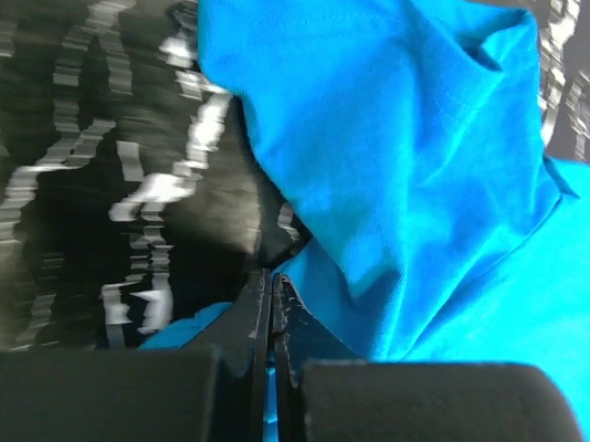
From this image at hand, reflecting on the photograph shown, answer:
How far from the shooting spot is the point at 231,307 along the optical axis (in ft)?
0.343

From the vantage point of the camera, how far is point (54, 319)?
0.120 m

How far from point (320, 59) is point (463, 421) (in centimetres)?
12.4

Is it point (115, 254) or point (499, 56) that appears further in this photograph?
point (499, 56)

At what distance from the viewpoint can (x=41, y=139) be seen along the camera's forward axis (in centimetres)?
10.7

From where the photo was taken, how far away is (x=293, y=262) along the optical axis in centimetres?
15.7

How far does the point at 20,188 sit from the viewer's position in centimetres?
10.7

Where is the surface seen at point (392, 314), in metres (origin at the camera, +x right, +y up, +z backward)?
(0.032, -0.031, -0.142)

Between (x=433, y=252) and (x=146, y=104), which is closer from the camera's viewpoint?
(x=146, y=104)

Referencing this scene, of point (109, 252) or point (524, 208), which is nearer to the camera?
point (109, 252)

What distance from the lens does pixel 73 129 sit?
111 mm

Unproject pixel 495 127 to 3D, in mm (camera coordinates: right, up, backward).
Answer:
(84, 39, -184)

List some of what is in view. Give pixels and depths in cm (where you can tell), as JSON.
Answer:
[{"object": "teal shirt", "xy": [476, 324]}, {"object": "marbled table", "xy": [67, 180], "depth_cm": 11.3}]

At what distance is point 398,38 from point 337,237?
6.9cm

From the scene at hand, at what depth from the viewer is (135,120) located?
0.118 meters

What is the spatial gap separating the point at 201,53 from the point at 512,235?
0.479 ft

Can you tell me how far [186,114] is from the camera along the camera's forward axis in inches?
4.94

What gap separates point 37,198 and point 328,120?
0.287 ft
